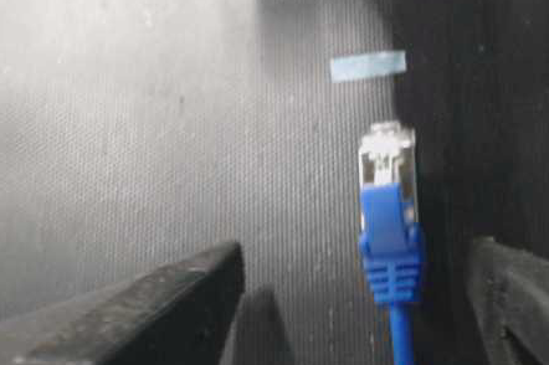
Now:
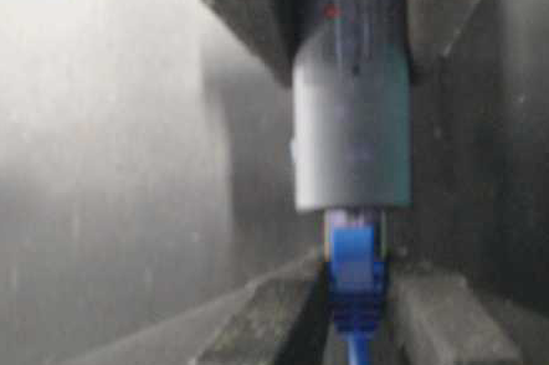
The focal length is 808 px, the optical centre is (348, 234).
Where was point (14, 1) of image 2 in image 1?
out of view
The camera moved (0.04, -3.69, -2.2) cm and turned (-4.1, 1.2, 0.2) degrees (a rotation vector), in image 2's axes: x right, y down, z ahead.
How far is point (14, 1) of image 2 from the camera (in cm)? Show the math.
In image 1: out of view, so can't triangulate
Estimated depth ≈ 21.1 cm
